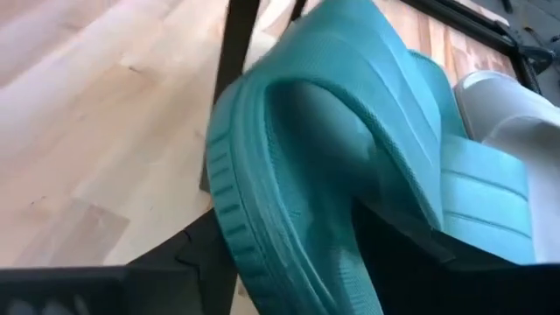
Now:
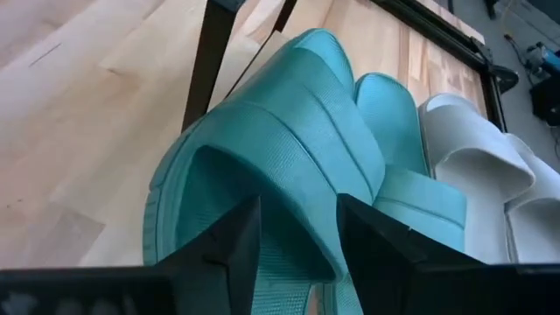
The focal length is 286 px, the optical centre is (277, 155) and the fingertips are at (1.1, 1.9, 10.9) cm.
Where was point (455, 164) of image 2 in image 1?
[502, 140]
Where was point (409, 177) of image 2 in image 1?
[461, 145]
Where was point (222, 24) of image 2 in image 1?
out of view
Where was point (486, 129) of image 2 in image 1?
[533, 97]
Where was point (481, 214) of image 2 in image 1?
[539, 190]
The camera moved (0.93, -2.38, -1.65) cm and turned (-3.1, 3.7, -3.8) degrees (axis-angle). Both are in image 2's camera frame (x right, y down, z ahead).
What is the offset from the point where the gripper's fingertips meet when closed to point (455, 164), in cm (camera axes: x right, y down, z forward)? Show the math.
Match in image 1: (502, 140)
Lens distortion: small
Corrected for the turn = (502, 140) rotated by (3.1, -3.7, 3.8) degrees = (475, 139)
Parallax in y = 139 − 164 = -25 px
Pixels from centre = 139 − 155 = -16 px
Depth = (focal length × move down − pixels from centre × move ahead) ÷ parallax = (286 × (-2.38) − (-16) × (-1.65)) ÷ (-25) = (-680.68 − 26.4) ÷ (-25) = -707.08 ÷ (-25) = 28.3 cm
Right of the camera ≈ 17.8 cm
Down from the camera ≈ 1.0 cm
From the fingertips = (right, down, depth) − fingertips = (17.8, 1.0, 28.3) − (1.1, 1.9, 10.9) = (16.7, -0.9, 17.4) cm
Would closing now pinch that exact spot? no
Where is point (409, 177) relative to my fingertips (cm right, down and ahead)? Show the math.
Match in image 1: (461, 145)
Lens distortion: small
Corrected for the turn = (461, 145) rotated by (3.1, -3.7, 3.8) degrees = (437, 141)
Parallax in y = 141 − 177 = -36 px
Pixels from centre = 141 − 155 = -14 px
Depth = (focal length × move down − pixels from centre × move ahead) ÷ parallax = (286 × (-2.38) − (-14) × (-1.65)) ÷ (-36) = (-680.68 − 23.1) ÷ (-36) = -703.78 ÷ (-36) = 19.5 cm
Right of the camera = (x − centre x) × depth ÷ focal length = (409 − 277) × 19.5 ÷ 286 = 9.0 cm
Down from the camera = (y − centre y) × depth ÷ focal length = (177 − 155) × 19.5 ÷ 286 = 1.5 cm
From the fingertips = (right, down, depth) − fingertips = (9.0, 1.5, 19.5) − (1.1, 1.9, 10.9) = (7.9, -0.4, 8.6) cm
Would closing now pinch that exact spot? no
